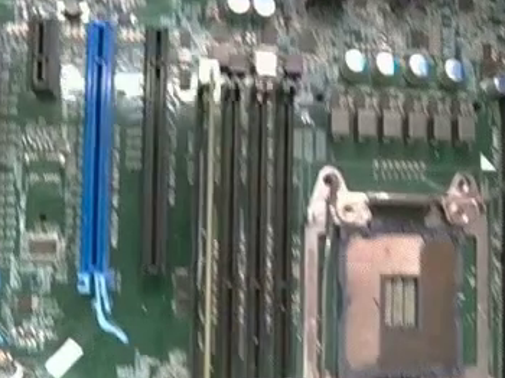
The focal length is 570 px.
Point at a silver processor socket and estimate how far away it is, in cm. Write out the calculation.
Position in the image: (393, 305)
Edge pixels: (303, 300), (488, 300)
Apparent size = 488 − 303 = 185 px
Physical size ≈ 7.6 cm
Distance = focal length × physical size / apparent size = 570 × 7.6 / 185 = 23.4 cm
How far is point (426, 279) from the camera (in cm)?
22.4
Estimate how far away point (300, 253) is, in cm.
21.8
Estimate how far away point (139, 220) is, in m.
0.210
